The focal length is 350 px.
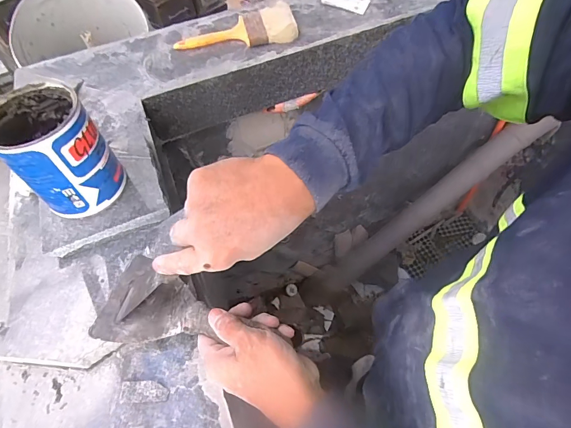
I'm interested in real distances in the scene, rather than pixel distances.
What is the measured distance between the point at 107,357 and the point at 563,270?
0.386m

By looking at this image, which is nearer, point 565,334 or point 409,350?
point 565,334

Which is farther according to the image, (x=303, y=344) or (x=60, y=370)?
(x=303, y=344)

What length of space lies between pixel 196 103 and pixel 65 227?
31.8 centimetres

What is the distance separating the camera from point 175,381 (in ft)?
1.081

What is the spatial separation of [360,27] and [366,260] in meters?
1.010

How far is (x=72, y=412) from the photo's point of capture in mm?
317

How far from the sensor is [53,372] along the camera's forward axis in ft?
1.106

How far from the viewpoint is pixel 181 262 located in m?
0.283

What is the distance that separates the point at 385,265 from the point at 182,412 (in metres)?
1.299

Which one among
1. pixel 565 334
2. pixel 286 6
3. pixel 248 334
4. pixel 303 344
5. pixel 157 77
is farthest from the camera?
pixel 303 344

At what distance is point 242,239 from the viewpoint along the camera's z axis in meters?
0.263

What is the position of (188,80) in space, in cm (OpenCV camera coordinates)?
(-16.5, -22.7, 59.8)

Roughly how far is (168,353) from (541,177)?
1495 millimetres

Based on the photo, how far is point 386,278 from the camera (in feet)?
4.904

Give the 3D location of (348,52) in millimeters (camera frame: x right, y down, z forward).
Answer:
(118, -306, 680)

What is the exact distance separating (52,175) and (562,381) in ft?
1.482

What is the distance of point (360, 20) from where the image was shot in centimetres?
67.3

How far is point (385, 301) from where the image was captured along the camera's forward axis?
1.907ft

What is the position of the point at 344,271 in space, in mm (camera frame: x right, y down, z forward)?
(250, 249, 1493)

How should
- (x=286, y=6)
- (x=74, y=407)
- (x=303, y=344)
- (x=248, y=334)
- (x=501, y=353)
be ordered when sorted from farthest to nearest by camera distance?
(x=303, y=344), (x=286, y=6), (x=74, y=407), (x=248, y=334), (x=501, y=353)

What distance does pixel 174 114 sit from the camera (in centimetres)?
62.4
